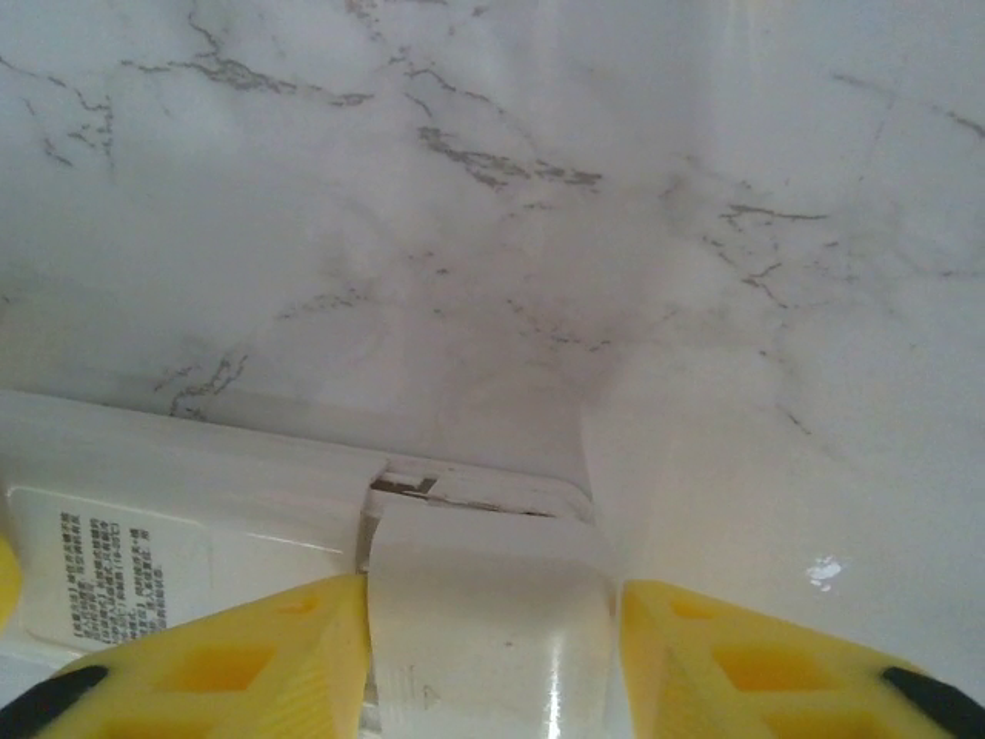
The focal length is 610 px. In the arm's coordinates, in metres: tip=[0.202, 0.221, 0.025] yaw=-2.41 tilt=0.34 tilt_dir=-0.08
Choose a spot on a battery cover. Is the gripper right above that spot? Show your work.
Battery cover: pixel (485, 562)
Going straight down, the gripper lands at: (496, 608)
Error right in the image ≈ -0.001 m
Error up in the image ≈ 0.010 m
Image right, in the arm's axes = (cos(yaw), sin(yaw)) = (cos(-2.41), sin(-2.41)) = (-0.744, -0.668)
Image up, in the arm's axes = (-sin(yaw), cos(yaw)) = (0.668, -0.744)
Move = error right × image right + error up × image up = -0.001 × (-0.744, -0.668) + 0.010 × (0.668, -0.744) = (0.007, -0.007) m
Target = tip + move = (0.202, 0.221) + (0.007, -0.007) = (0.209, 0.214) m
Length of the move = √(0.007² + (-0.007)²) = 0.010 m
Lined up (within 0.02 m)? 0.010 < 0.02, so yes
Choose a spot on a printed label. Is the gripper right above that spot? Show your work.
Printed label: pixel (108, 558)
Going straight down, the gripper lands at: (496, 608)
Error right in the image ≈ -0.070 m
Error up in the image ≈ 0.001 m
Image right, in the arm's axes = (cos(yaw), sin(yaw)) = (cos(-2.41), sin(-2.41)) = (-0.744, -0.668)
Image up, in the arm's axes = (-sin(yaw), cos(yaw)) = (0.668, -0.744)
Move = error right × image right + error up × image up = -0.070 × (-0.744, -0.668) + 0.001 × (0.668, -0.744) = (0.053, 0.046) m
Target = tip + move = (0.202, 0.221) + (0.053, 0.046) = (0.255, 0.267) m
Length of the move = √(0.053² + 0.046²) = 0.070 m
Lined up (within 0.02 m)? 0.070 ≥ 0.02, so no
